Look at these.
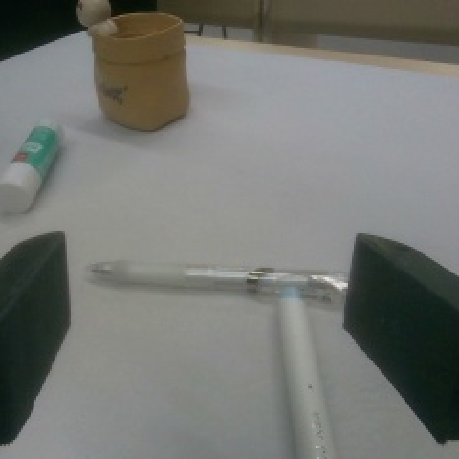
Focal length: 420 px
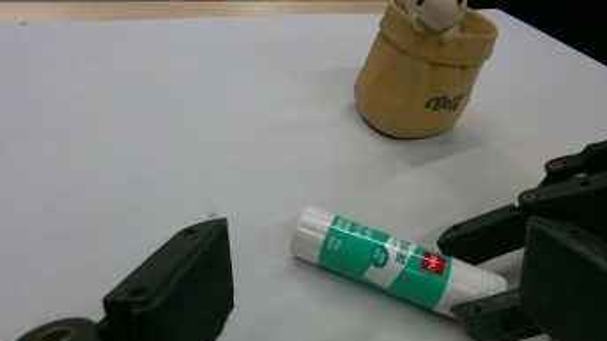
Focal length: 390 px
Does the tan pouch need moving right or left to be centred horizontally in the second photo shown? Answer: Left.
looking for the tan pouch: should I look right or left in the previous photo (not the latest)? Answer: Left.
